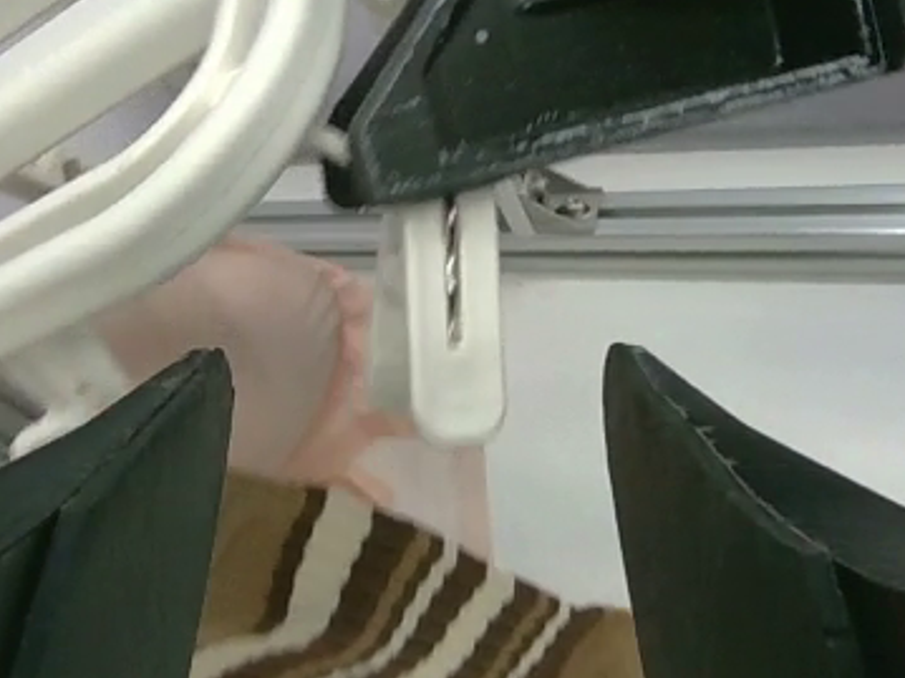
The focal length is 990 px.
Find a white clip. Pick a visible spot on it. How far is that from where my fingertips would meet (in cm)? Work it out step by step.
Where the fingertips would meet: pixel (412, 373), depth ≈ 14.9 cm
White clip: pixel (434, 313), depth ≈ 14.4 cm
Ahead = object depth - fingertip depth = 14.4 - 14.9 = -0.5 cm
Right of the fingertips ≈ 0.3 cm
Down from the fingertips ≈ -0.9 cm
Total distance = √(ahead² + right² + down²) = √((-0.5)² + 0.3² + (-0.9)²) = 1.1 cm
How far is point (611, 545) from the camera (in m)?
0.54
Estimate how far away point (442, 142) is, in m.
0.14
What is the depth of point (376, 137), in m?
0.14
